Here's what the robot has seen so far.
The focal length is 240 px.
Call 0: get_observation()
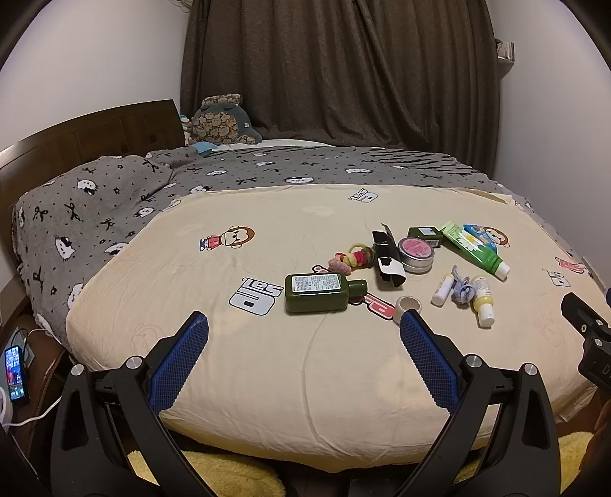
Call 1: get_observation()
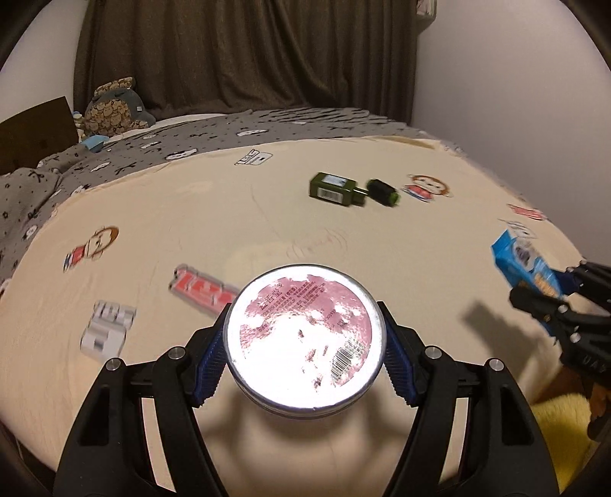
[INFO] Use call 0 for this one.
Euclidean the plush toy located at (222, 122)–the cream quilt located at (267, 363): 1.703 meters
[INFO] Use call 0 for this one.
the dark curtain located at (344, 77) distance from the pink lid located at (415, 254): 1.514 meters
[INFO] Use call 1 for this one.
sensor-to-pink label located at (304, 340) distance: 0.085 meters
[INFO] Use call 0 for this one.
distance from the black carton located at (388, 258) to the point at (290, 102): 1.577 meters
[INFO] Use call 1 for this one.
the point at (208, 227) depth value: 0.282 meters
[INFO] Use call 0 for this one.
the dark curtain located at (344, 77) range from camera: 1.296 meters
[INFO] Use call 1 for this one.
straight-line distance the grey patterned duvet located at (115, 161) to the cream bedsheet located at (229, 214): 0.674 meters
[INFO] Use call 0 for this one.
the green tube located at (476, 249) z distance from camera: 0.351 meters
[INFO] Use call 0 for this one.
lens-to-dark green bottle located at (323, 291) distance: 0.285 meters
